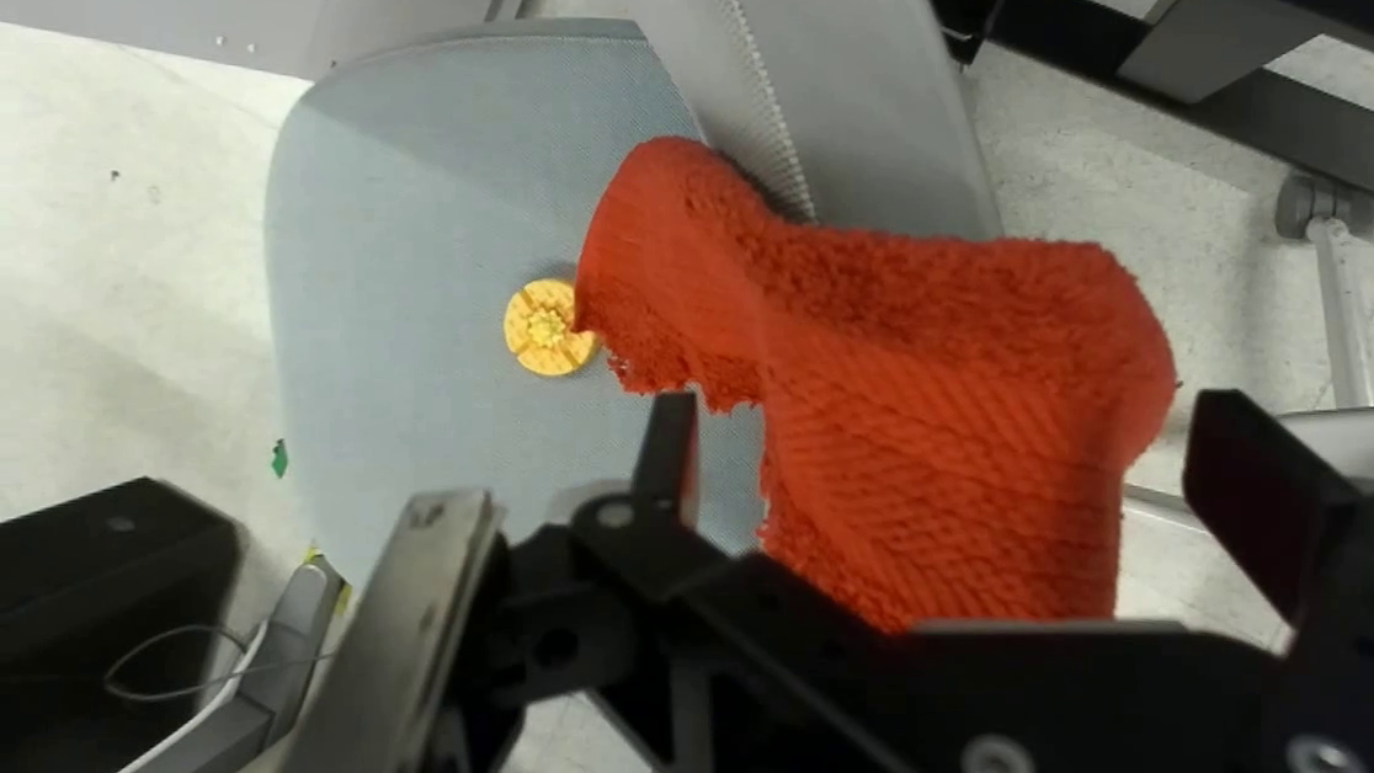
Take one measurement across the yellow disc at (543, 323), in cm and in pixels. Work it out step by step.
Real span ≈ 7.2 cm
Opposite edges: (525, 286), (568, 374)
Span in pixels = √((568 − 525)² + (374 − 286)²) = 98 px
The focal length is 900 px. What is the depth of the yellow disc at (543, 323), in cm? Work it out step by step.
Distance from the camera = focal length × real span ÷ span in pixels = 900 × 7.2 ÷ 98 = 66.1 cm
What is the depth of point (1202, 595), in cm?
103.1
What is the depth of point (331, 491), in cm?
75.4
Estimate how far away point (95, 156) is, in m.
1.323
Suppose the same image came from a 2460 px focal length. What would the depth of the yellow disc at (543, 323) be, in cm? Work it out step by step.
Distance from the camera = focal length × real span ÷ span in pixels = 2460 × 7.2 ÷ 98 = 180.7 cm
